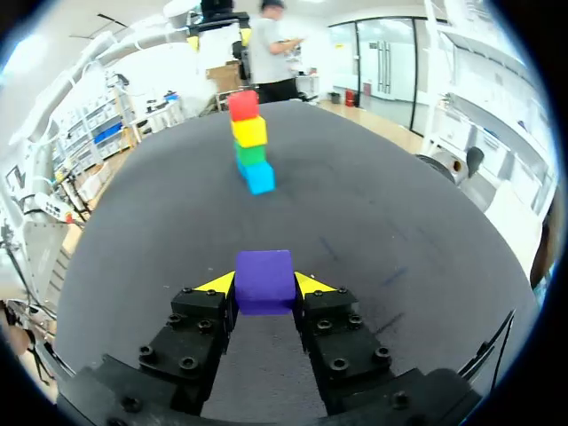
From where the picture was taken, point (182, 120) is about 3376 millimeters away.
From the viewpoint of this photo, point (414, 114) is 2380 millimeters away.
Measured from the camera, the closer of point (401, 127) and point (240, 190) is point (240, 190).
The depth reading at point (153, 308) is 129 millimeters.
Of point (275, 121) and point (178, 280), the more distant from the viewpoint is point (275, 121).
